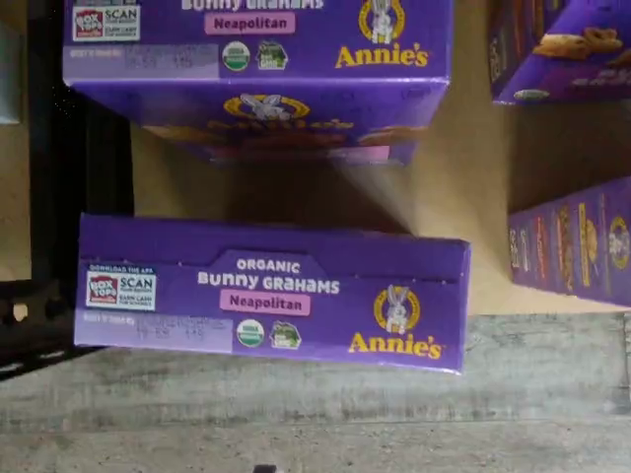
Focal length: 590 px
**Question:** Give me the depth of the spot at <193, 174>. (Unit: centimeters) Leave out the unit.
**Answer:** 41.4

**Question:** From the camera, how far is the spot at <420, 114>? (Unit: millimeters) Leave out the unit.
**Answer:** 248

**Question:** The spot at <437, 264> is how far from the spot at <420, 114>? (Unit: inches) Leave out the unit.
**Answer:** 3.0

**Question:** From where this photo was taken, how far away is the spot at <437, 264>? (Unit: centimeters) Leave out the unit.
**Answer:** 20.1

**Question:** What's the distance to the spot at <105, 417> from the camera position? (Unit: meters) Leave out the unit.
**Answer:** 0.492

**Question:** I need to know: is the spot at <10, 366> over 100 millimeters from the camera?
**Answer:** yes

